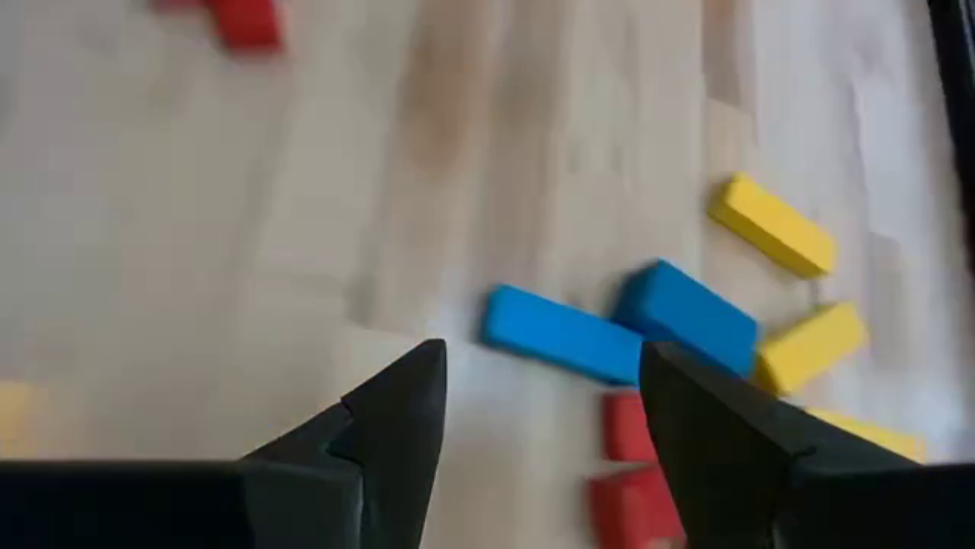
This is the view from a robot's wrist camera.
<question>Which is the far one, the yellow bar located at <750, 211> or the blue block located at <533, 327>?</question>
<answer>The yellow bar.</answer>
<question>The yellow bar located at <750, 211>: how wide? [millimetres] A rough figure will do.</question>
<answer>30 mm.</answer>
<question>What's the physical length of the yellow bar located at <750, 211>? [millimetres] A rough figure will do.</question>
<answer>80 mm.</answer>
